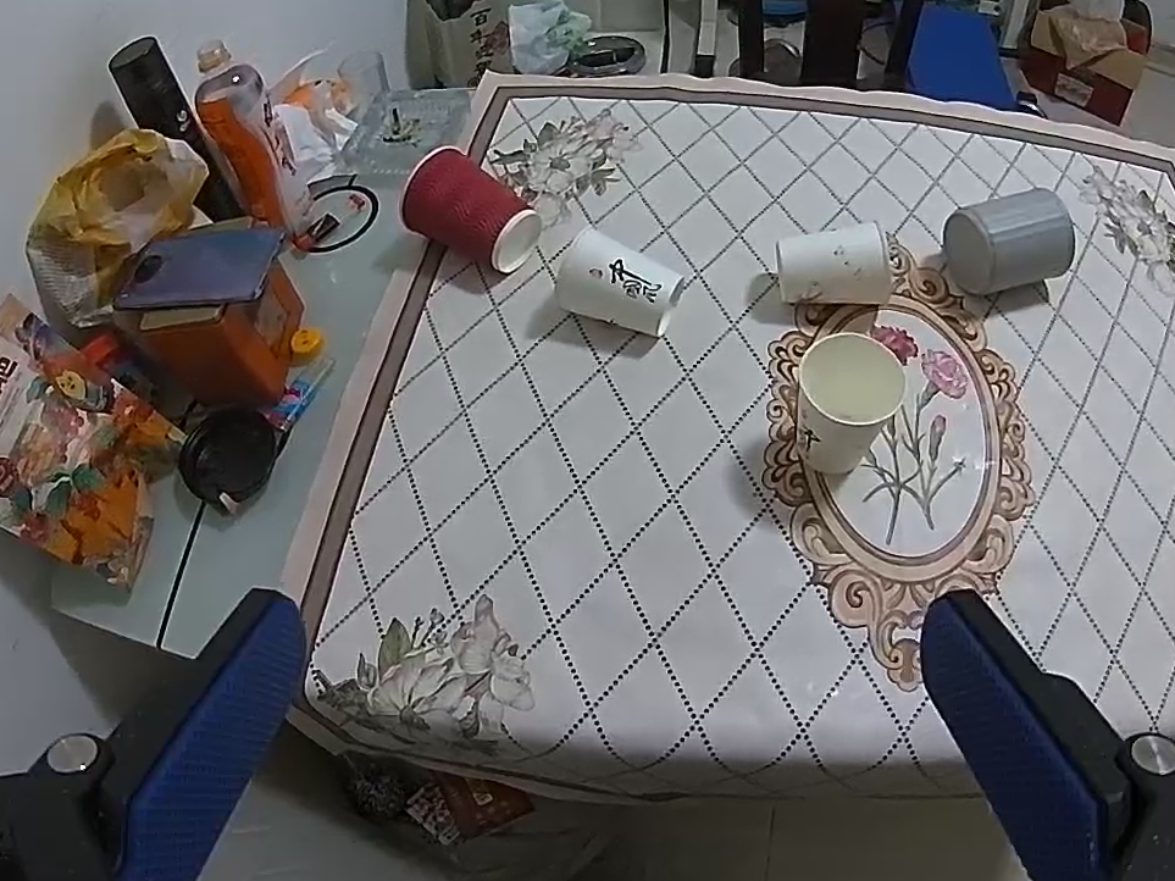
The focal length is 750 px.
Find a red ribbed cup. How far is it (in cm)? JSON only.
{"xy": [450, 199], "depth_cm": 62.0}
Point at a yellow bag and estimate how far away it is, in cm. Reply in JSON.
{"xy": [131, 194], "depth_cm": 53.8}
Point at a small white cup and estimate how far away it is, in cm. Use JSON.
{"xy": [849, 376], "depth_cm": 47.3}
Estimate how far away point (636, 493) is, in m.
0.526
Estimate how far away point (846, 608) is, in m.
0.465
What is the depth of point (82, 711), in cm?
54.8
